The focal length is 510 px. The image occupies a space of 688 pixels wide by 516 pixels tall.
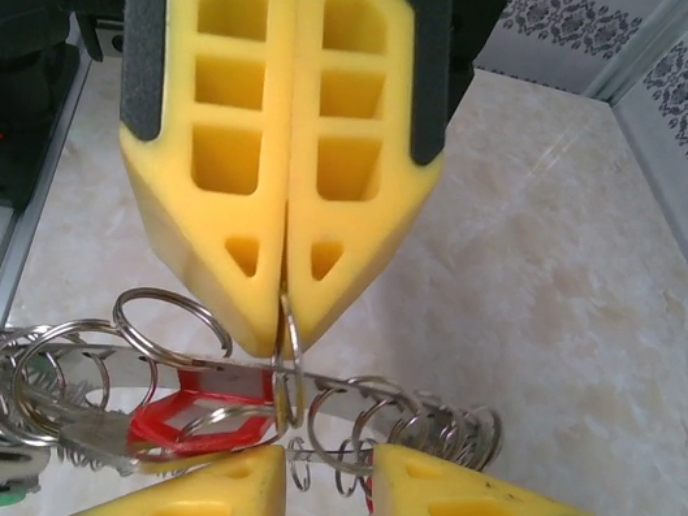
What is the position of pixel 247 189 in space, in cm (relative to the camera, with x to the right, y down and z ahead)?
(-1.6, -1.2, 8.7)

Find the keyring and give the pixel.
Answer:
(432, 421)

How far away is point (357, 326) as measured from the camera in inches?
17.04

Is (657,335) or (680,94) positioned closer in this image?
(657,335)

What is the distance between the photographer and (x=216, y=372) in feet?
0.333

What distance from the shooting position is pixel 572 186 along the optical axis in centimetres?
64.8

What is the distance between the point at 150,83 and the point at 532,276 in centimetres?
51.5

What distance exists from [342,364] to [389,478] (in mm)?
338

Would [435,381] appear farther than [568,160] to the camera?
No

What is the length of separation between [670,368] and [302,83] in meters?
0.580

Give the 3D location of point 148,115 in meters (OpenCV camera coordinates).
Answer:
(-0.029, -0.021, 0.074)

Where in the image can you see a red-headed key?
[171,415]

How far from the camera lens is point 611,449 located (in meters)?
0.447

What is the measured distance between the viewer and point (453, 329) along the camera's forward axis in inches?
18.31

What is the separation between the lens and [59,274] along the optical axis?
0.374m

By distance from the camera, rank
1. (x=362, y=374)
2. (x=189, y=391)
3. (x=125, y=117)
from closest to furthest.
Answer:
1. (x=125, y=117)
2. (x=189, y=391)
3. (x=362, y=374)

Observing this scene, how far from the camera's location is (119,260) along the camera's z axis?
0.397m

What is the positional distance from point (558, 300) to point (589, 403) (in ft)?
0.355

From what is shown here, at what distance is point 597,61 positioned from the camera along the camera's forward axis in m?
0.814
